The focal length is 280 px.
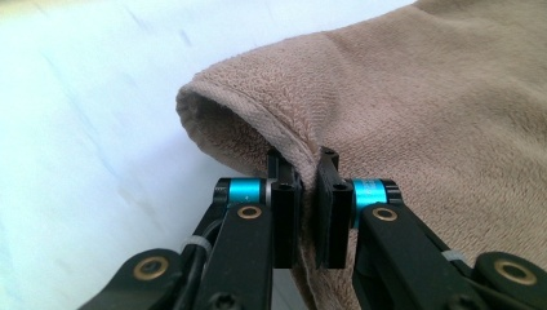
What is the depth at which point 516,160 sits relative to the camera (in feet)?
0.48

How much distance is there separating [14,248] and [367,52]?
220mm

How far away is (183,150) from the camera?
16.1cm

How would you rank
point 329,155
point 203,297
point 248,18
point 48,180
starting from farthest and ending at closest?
1. point 248,18
2. point 48,180
3. point 329,155
4. point 203,297

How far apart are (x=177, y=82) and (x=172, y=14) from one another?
0.08m

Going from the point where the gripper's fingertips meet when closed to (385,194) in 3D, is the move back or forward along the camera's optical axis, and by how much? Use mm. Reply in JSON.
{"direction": "back", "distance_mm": 34}

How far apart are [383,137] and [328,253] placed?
3.35 inches

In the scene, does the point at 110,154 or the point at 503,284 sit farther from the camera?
the point at 110,154

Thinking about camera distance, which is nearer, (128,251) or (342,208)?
(342,208)

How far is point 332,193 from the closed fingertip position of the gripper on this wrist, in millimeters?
38

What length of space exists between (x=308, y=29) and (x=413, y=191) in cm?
17.1

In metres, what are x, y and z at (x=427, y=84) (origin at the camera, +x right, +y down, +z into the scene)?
(0.098, -0.045, 0.177)

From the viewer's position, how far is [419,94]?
0.560 feet

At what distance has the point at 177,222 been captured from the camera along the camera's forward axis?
13.8 cm

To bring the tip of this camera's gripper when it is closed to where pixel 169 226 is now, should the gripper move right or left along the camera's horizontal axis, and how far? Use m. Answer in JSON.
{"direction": "left", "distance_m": 0.060}

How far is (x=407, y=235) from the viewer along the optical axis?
0.06 meters

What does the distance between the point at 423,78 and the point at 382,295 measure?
15.6 cm

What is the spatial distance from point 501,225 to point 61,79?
0.853ft

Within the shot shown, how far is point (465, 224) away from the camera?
0.384ft

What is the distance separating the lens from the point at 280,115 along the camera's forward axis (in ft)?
0.31

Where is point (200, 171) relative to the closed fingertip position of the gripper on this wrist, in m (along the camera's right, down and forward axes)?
(-0.050, 0.001, 0.041)

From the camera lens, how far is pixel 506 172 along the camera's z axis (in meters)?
0.14

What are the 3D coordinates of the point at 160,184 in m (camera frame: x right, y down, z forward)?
(-0.060, 0.015, 0.148)

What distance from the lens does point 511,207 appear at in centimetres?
12.6

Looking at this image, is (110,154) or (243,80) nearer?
(243,80)

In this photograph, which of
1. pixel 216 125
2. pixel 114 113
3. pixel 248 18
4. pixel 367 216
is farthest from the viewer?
pixel 248 18

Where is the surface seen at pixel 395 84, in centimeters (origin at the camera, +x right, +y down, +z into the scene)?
(7.7, -4.4, 17.6)
